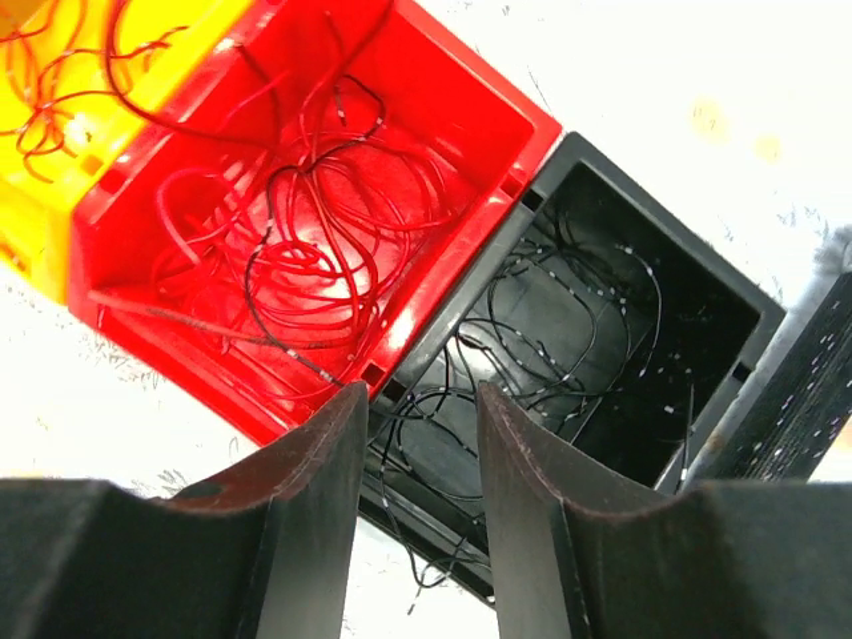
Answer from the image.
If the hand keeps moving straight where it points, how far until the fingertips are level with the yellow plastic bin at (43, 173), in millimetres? 120 mm
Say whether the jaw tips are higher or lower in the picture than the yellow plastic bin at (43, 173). lower
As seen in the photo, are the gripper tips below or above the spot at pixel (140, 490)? above
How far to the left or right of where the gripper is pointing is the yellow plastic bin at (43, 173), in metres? 0.172 m to the left
